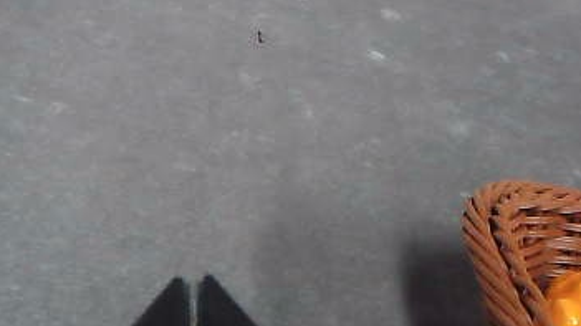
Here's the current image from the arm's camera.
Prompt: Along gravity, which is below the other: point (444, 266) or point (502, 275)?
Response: Point (444, 266).

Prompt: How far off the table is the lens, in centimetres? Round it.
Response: 21 cm.

